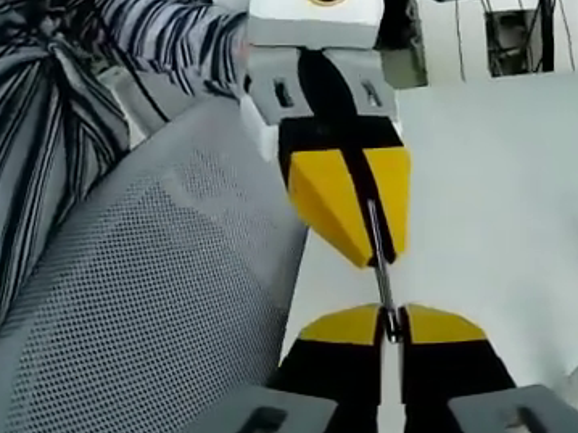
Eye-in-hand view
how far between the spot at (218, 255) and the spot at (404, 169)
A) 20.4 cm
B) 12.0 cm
A) 20.4 cm

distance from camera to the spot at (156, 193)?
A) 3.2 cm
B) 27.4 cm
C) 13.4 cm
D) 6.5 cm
B) 27.4 cm

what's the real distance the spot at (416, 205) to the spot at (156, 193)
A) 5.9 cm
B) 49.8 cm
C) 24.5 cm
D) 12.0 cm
C) 24.5 cm

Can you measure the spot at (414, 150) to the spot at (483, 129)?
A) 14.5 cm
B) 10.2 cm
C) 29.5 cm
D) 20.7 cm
B) 10.2 cm

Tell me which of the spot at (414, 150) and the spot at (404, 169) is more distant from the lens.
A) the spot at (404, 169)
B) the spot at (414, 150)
B) the spot at (414, 150)

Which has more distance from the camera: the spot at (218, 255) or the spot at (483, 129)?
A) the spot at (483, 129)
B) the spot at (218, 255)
A) the spot at (483, 129)

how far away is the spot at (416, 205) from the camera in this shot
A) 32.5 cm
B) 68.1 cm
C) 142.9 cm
A) 32.5 cm

